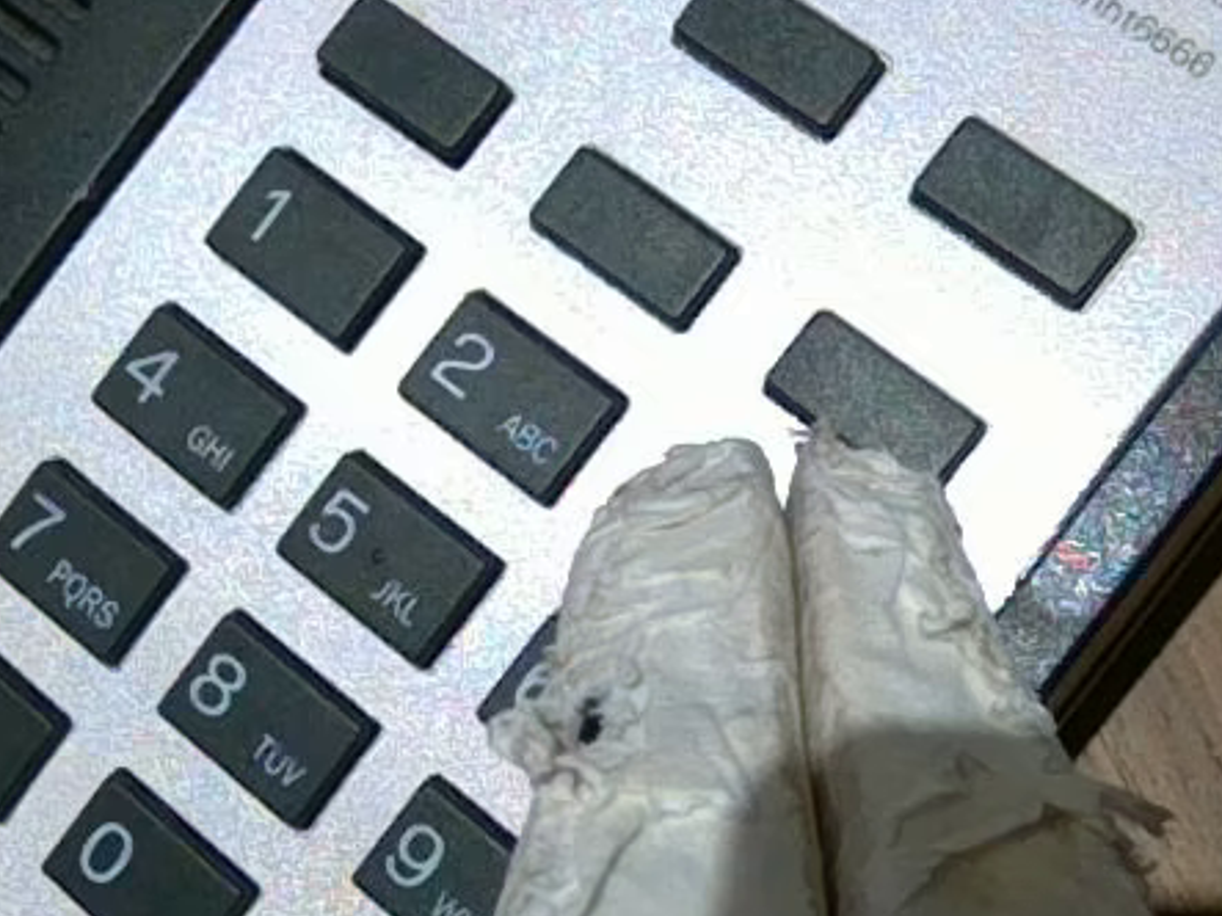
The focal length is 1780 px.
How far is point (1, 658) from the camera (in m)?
0.14
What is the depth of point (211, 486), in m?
0.14
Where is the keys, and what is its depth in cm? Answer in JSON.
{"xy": [357, 558], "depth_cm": 13.6}
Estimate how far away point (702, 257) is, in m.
0.13
